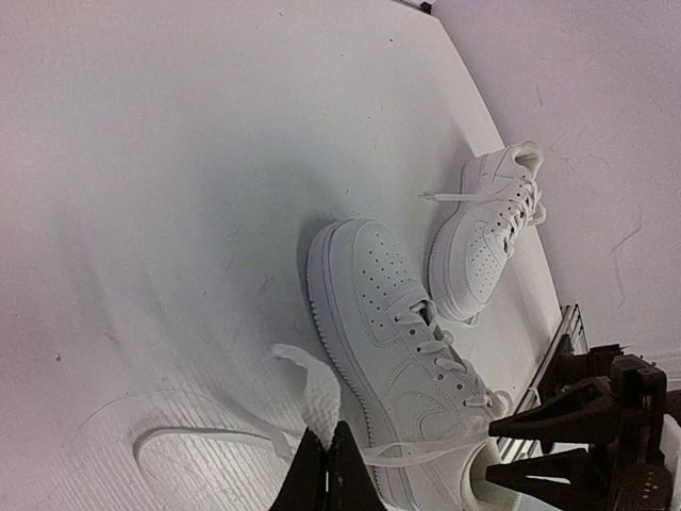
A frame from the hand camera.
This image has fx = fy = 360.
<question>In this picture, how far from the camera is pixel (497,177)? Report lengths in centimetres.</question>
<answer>42.1 centimetres.</answer>
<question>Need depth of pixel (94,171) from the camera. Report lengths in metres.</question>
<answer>0.207 metres.</answer>
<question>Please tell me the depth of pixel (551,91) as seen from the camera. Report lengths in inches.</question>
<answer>22.9 inches.</answer>
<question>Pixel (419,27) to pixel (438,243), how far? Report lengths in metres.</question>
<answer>0.452 metres.</answer>
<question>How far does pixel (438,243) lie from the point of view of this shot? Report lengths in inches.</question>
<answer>15.8 inches.</answer>
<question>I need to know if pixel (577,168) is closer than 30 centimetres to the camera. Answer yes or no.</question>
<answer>No.</answer>
